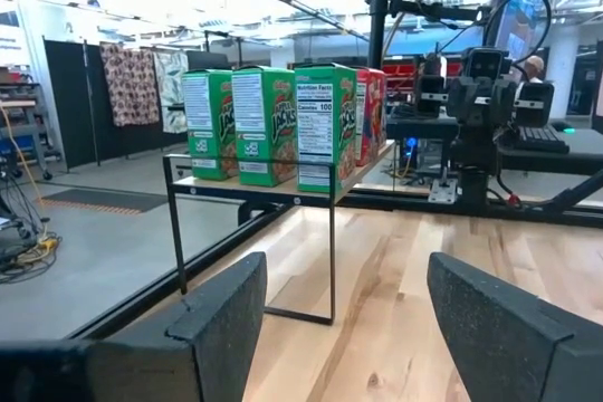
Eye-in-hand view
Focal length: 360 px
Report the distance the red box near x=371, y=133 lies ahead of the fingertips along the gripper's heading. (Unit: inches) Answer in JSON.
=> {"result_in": 15.3}
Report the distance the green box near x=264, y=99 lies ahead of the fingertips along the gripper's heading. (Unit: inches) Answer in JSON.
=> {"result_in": 11.0}
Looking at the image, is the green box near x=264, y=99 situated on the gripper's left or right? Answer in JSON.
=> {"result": "left"}
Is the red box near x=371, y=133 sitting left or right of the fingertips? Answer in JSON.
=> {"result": "right"}
